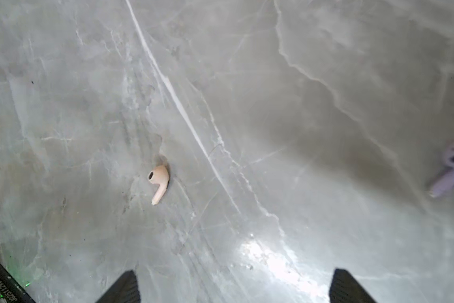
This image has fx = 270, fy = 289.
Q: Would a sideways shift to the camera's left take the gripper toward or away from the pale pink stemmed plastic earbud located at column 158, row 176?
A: toward
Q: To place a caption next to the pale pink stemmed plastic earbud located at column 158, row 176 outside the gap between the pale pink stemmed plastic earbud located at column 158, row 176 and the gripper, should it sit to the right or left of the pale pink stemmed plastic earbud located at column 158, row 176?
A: left
